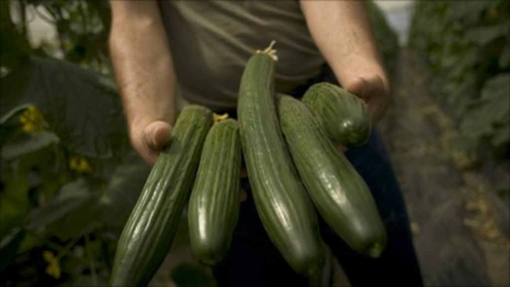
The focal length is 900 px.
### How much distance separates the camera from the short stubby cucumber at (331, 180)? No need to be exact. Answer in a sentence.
The short stubby cucumber at (331, 180) sits 1.1 meters from the camera.

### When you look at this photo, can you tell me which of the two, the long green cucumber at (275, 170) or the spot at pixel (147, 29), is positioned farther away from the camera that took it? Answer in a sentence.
Measured from the camera, the farther of the long green cucumber at (275, 170) and the spot at pixel (147, 29) is the spot at pixel (147, 29).

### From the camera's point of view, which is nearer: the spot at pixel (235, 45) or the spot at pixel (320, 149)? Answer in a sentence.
Looking at the spot at pixel (235, 45) and the spot at pixel (320, 149), the camera sits closer to the spot at pixel (320, 149).

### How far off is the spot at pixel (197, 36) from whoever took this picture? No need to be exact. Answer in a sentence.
The spot at pixel (197, 36) has a depth from the camera of 1.6 meters.

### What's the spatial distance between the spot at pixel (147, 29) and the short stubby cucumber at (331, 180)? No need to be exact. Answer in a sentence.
The distance from the spot at pixel (147, 29) to the short stubby cucumber at (331, 180) is 0.6 meters.

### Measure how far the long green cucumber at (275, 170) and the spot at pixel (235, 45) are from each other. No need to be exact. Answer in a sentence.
The real-world distance between the long green cucumber at (275, 170) and the spot at pixel (235, 45) is approximately 0.5 meters.

